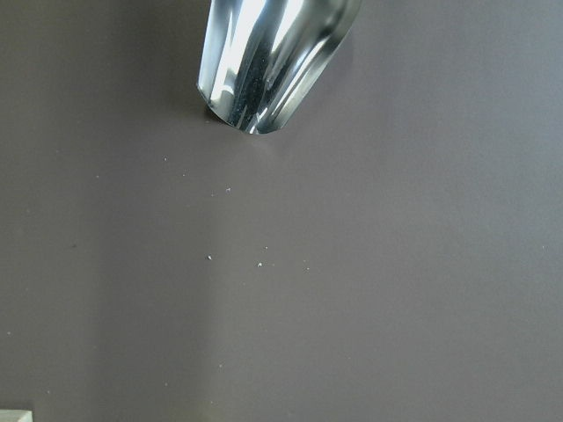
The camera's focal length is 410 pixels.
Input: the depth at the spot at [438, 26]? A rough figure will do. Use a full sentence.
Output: Looking through the camera, the spot at [438, 26] is about 31 centimeters away.
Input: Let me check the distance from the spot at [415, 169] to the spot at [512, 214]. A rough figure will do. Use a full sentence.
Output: The Euclidean distance from the spot at [415, 169] to the spot at [512, 214] measures 8 centimeters.
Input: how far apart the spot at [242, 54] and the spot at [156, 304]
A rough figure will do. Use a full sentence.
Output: Between the spot at [242, 54] and the spot at [156, 304], the distance is 20 centimeters.
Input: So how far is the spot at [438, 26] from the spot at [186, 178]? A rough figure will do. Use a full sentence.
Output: The actual distance between the spot at [438, 26] and the spot at [186, 178] is close to 23 centimeters.
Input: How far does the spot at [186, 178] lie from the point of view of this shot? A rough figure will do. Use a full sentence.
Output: In camera coordinates, the spot at [186, 178] has a depth of 32 centimeters.
